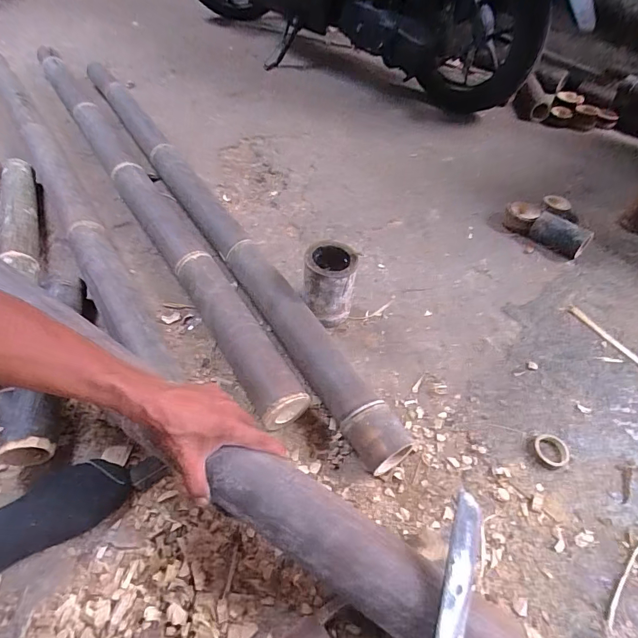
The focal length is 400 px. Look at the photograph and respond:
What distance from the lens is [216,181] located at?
3.726 feet

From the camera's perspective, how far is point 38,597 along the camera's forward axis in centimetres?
48.7

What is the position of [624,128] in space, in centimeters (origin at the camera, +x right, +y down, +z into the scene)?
(114.8, -71.8, 149.0)

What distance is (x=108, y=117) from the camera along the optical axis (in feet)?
4.351

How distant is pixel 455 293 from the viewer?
88.0 cm

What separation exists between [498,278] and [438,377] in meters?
0.343

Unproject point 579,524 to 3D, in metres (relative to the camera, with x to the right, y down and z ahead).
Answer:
(0.376, 0.297, 0.571)

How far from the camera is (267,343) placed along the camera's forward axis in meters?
0.674

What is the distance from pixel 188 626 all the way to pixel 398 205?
0.965 meters

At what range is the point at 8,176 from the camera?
3.233 feet

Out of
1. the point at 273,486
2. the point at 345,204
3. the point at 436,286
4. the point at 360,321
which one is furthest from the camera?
the point at 345,204

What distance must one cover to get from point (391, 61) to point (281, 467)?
1.423 m

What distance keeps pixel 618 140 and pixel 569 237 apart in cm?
57.6

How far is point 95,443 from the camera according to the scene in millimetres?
619

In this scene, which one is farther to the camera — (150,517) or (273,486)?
(150,517)

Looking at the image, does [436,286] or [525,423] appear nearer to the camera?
[525,423]

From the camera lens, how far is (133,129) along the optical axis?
119.1cm

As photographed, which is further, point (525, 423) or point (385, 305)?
point (385, 305)

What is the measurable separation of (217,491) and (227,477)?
2.2 centimetres

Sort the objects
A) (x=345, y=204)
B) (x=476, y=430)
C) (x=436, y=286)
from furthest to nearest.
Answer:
(x=345, y=204) → (x=436, y=286) → (x=476, y=430)

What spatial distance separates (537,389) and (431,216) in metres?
0.524

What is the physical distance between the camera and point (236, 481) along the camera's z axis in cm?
44.9

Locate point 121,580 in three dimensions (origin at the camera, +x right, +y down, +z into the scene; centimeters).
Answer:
(-25.2, 33.5, 50.7)
